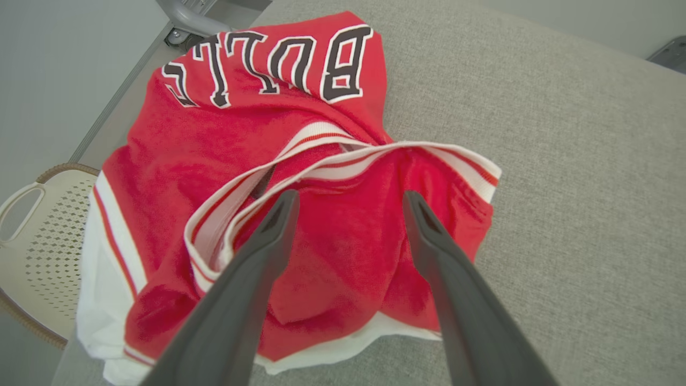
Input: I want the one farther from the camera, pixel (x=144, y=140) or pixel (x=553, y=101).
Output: The farther one is pixel (x=553, y=101).
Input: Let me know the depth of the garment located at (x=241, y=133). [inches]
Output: Estimated at 6.3in.
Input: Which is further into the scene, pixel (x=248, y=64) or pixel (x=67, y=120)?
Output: Pixel (x=67, y=120), it's more distant.
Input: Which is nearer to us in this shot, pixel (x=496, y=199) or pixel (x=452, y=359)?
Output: Pretty sure it's pixel (x=452, y=359).
